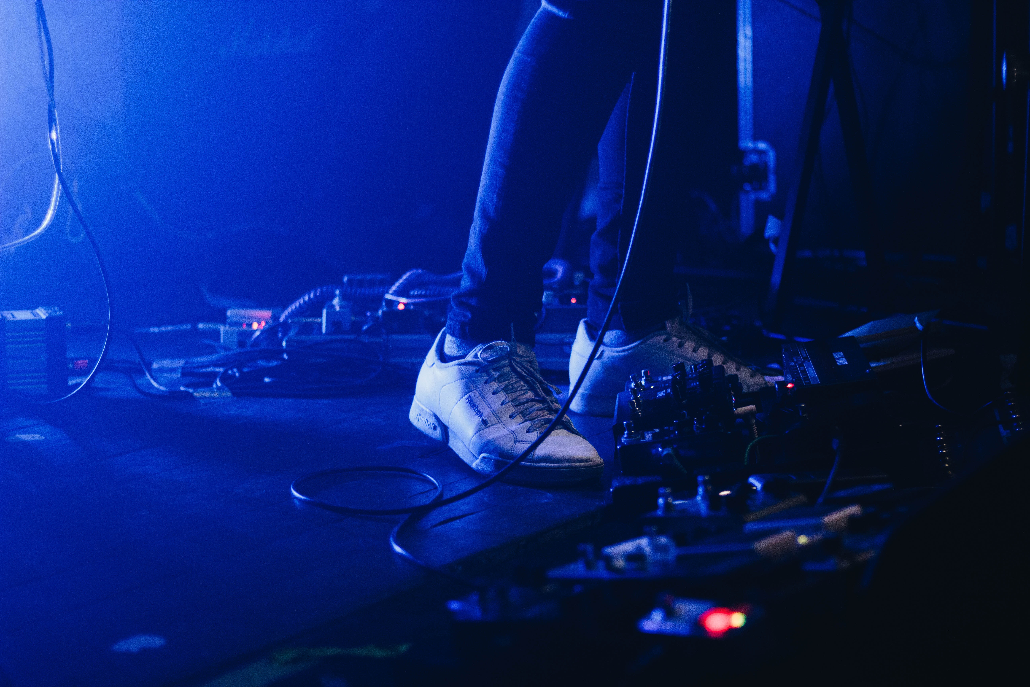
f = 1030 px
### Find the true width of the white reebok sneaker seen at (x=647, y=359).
Maybe 0.4 ft.

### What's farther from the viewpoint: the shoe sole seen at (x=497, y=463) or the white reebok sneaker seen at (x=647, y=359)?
the white reebok sneaker

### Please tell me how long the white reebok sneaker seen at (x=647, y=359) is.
close to 0.9 ft

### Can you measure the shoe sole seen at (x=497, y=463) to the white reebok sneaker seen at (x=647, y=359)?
Around 1.1 ft.

